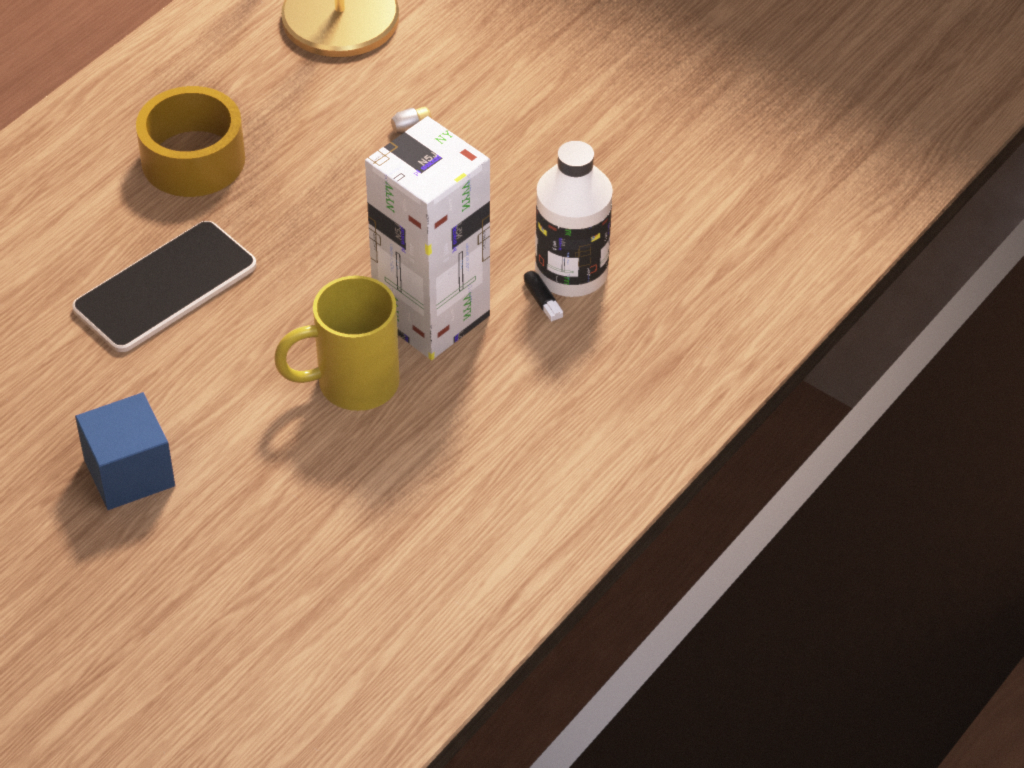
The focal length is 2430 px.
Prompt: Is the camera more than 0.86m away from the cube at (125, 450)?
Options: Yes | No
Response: Yes

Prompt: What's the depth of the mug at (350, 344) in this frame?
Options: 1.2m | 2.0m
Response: 2.0m

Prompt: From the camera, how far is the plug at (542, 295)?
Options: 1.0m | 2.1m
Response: 2.1m

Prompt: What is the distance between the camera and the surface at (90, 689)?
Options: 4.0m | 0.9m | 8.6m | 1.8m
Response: 1.8m

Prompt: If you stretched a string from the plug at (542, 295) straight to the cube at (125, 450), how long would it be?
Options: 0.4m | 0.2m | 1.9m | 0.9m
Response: 0.4m

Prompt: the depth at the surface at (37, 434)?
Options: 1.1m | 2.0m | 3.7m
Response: 2.0m

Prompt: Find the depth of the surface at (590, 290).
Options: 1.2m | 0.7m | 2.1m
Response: 2.1m

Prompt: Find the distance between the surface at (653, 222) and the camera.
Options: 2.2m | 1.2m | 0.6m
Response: 2.2m

